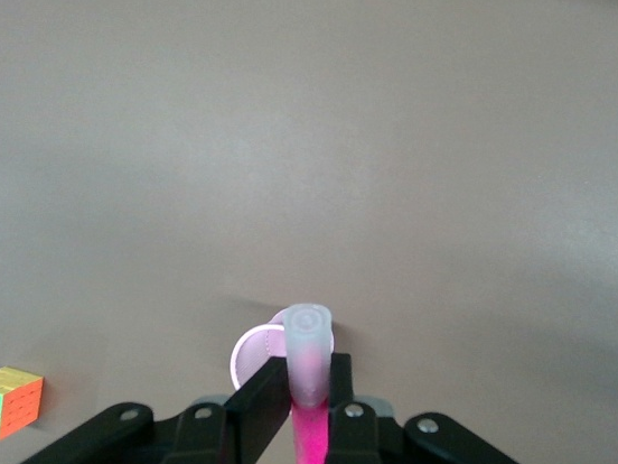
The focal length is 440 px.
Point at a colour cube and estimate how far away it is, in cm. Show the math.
Pixel: (6, 402)
Edge pixels: (7, 367), (7, 436)
Apparent size = 436 - 367 = 69 px
True size ~ 8.7 cm
Depth = focal length * true size / apparent size = 440 * 8.7 / 69 = 55.5 cm
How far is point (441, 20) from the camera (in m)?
0.469
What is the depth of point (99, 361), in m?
0.557
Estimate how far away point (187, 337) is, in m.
0.535
